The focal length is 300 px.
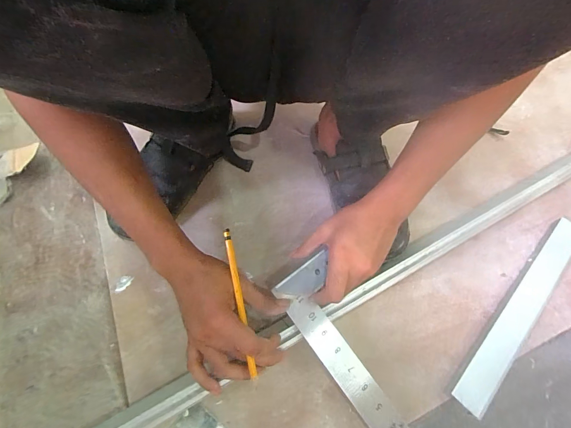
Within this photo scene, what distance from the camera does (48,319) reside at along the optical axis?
41.1 cm

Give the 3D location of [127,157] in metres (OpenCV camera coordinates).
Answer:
(-0.179, -0.064, 0.341)

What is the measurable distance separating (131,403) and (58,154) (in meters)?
0.298

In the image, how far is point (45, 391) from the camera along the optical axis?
0.369m

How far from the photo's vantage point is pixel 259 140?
1.838 ft

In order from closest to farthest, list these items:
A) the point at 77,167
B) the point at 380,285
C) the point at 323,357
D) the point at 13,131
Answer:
the point at 77,167
the point at 323,357
the point at 380,285
the point at 13,131

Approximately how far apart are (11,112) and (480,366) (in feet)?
3.185

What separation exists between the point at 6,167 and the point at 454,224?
742mm

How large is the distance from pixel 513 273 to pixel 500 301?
0.059 metres

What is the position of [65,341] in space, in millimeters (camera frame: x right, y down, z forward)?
(-290, 168, 395)

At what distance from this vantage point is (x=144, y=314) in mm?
407

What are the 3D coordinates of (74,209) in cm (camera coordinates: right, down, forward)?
(-34.3, -0.8, 48.9)

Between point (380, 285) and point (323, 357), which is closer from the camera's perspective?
point (323, 357)

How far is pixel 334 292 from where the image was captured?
0.332m

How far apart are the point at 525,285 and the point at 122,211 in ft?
1.805

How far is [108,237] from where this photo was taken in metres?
0.458

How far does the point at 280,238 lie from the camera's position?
18.61 inches

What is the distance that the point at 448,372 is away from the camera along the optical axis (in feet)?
1.296

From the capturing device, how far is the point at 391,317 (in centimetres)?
42.4

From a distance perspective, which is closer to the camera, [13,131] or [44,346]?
[44,346]

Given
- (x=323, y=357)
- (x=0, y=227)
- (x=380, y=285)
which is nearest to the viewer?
(x=323, y=357)

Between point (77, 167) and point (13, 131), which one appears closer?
point (77, 167)

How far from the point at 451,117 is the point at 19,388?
1.953ft
